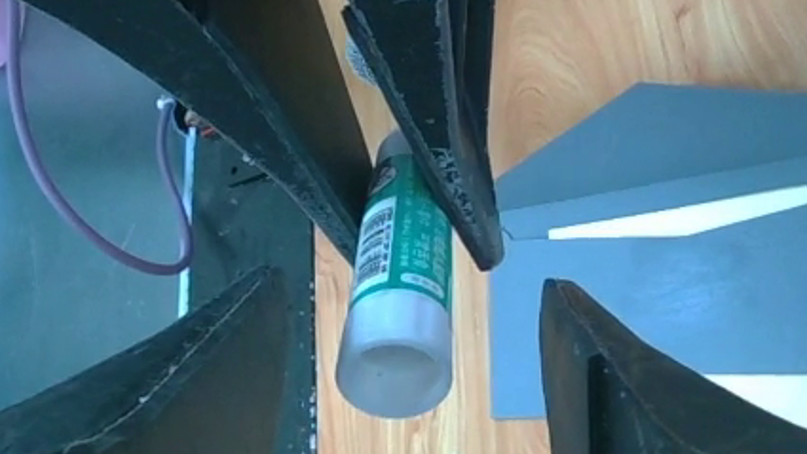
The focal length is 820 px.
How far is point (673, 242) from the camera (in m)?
0.388
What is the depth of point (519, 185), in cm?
43.4
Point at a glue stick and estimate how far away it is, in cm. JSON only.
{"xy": [394, 371], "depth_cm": 13.6}
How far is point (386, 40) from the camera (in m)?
0.139
